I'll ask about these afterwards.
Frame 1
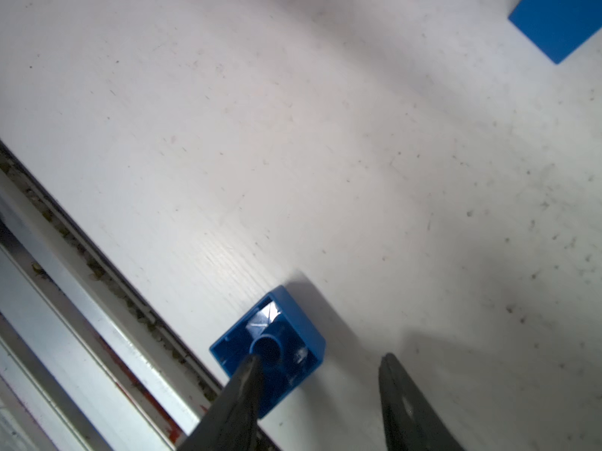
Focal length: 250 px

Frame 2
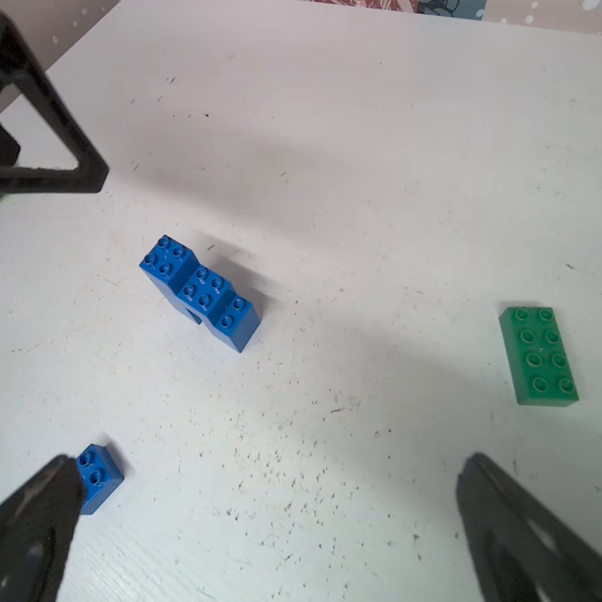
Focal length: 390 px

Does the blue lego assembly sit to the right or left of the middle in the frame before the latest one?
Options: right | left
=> right
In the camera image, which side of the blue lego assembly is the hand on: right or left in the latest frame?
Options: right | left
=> right
